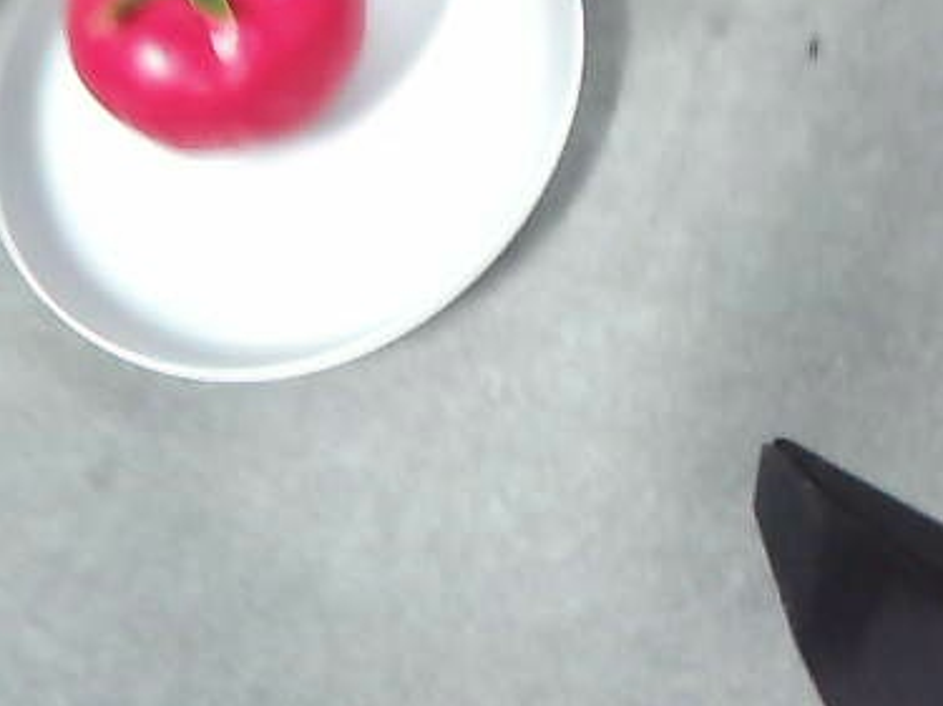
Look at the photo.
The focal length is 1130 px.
**Question:** Sharing only one half of the picture, left or right, which half would mostly show the white plate near (295,255)?
[a] right
[b] left
**Answer:** [b] left

**Question:** Which side of the white plate near (295,255) would you tap to send it toward the middle of the picture, left or right?
[a] right
[b] left
**Answer:** [b] left

